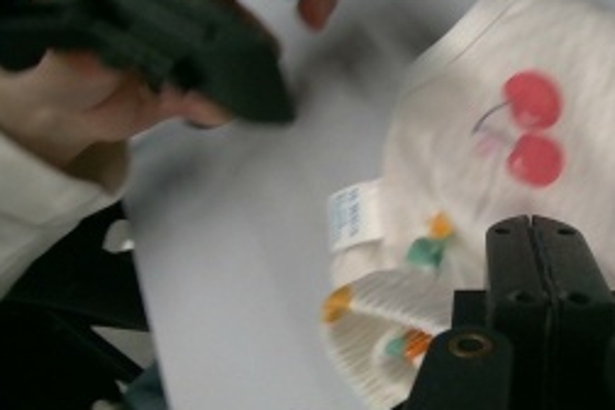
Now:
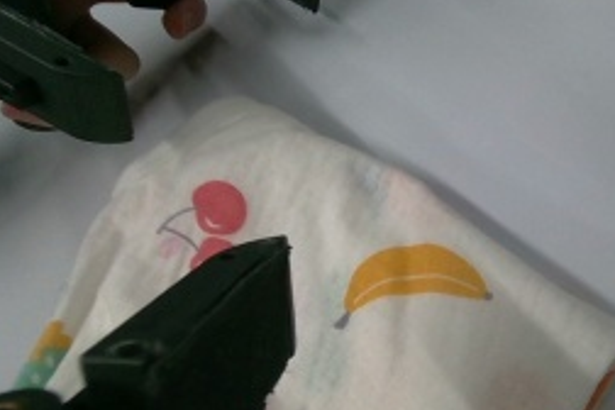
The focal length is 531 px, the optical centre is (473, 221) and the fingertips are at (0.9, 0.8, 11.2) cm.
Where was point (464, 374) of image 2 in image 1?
out of view
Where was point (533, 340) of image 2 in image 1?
out of view
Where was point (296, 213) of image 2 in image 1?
out of view
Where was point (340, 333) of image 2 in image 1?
out of view
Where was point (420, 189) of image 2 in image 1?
out of view
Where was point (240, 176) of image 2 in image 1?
[550, 64]
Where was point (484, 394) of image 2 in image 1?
out of view
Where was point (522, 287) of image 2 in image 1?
out of view
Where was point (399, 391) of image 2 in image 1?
out of view
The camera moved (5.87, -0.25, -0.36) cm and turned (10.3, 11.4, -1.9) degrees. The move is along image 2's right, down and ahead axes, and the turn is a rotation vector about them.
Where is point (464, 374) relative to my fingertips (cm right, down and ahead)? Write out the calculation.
Same point in image 1: out of view, so can't triangulate
Depth ≈ 11.9 cm
Right of the camera = (x - centre x) * depth / focal length = (464 - 473) * 11.9 / 531 = -0.2 cm
Down from the camera = (y - centre y) * depth / focal length = (374 - 221) * 11.9 / 531 = 3.4 cm
From the fingertips = (right, down, depth) - fingertips = (-0.2, 3.4, 11.9) - (0.9, 0.8, 11.2) = (-1.1, 2.6, 0.7) cm
Between the fingers? no
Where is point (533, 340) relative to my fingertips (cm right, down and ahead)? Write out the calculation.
Same point in image 1: out of view, so can't triangulate
Depth ≈ 11.2 cm
Right of the camera = (x - centre x) * depth / focal length = (533 - 473) * 11.2 / 531 = 1.3 cm
Down from the camera = (y - centre y) * depth / focal length = (340 - 221) * 11.2 / 531 = 2.5 cm
From the fingertips = (right, down, depth) - fingertips = (1.3, 2.5, 11.2) - (0.9, 0.8, 11.2) = (0.4, 1.7, 0.0) cm
Between the fingers? maybe
